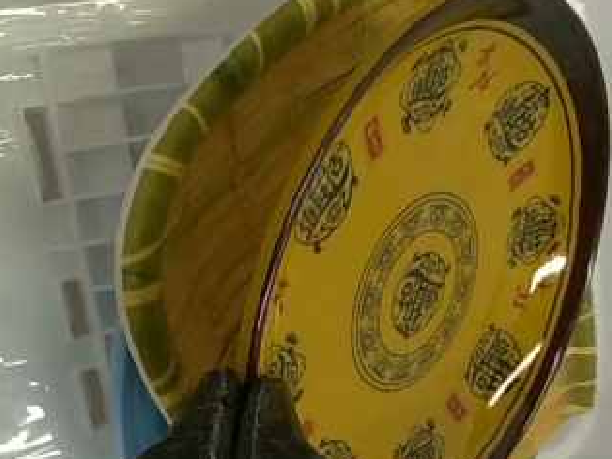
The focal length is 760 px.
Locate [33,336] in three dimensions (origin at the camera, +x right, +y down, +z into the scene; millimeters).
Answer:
(-87, 34, 236)

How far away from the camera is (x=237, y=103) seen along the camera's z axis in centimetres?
18.3

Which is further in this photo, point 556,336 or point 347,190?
point 556,336

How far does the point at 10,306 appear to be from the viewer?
0.759ft

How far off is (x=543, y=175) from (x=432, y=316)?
0.056 metres

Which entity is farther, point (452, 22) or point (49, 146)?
point (49, 146)

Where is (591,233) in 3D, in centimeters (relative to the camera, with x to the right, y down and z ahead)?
(8.9, 0.2, 24.1)

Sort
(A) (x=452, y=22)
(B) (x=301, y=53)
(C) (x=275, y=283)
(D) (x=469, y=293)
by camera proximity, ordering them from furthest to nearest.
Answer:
1. (D) (x=469, y=293)
2. (B) (x=301, y=53)
3. (A) (x=452, y=22)
4. (C) (x=275, y=283)

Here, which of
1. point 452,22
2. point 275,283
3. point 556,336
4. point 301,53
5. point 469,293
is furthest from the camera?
point 556,336

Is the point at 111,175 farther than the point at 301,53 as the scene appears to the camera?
Yes

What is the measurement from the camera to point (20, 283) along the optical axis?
0.763 ft

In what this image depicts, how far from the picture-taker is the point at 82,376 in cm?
24.5

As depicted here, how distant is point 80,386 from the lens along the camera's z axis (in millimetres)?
245

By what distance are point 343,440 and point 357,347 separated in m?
0.025

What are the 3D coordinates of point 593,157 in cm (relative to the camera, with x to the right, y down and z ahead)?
(8.6, -2.1, 23.3)

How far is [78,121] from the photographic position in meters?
0.238

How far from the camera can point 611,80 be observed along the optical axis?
349 millimetres

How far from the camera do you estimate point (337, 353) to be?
0.180 meters

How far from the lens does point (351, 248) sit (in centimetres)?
17.3

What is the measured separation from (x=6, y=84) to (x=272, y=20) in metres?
0.089

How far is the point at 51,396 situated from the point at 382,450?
111 mm

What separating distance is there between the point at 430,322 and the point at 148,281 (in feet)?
0.266

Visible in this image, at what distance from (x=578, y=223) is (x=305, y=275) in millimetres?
116
